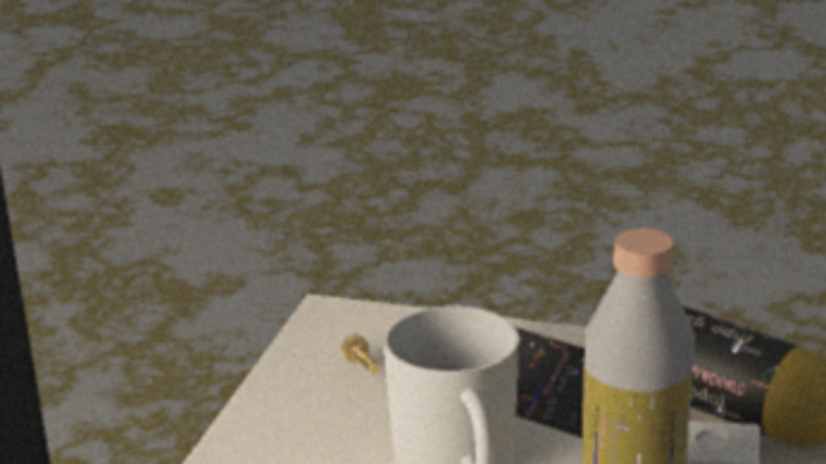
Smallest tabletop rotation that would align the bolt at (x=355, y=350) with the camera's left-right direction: 64 deg
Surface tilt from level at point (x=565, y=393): 34 deg
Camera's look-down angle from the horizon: 26 deg
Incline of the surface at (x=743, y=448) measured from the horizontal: 1 deg
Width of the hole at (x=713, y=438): 0.02 m
